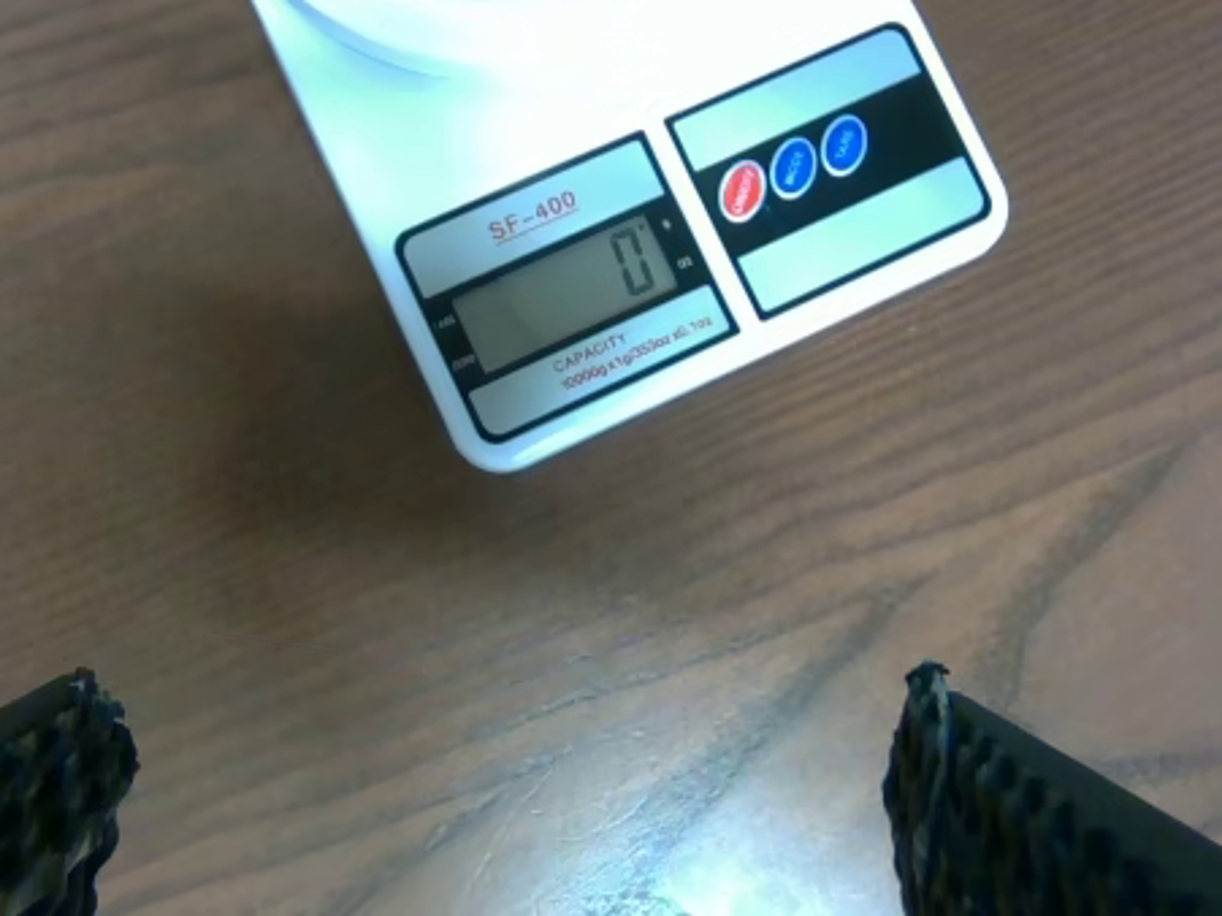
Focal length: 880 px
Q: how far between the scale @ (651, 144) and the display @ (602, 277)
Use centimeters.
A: Around 3.6 centimeters, point to point.
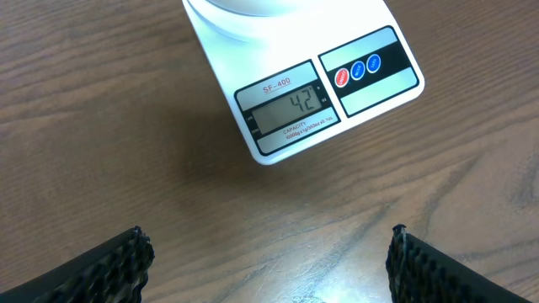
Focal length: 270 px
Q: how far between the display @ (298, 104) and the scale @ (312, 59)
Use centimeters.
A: Around 3.8 centimeters, point to point.
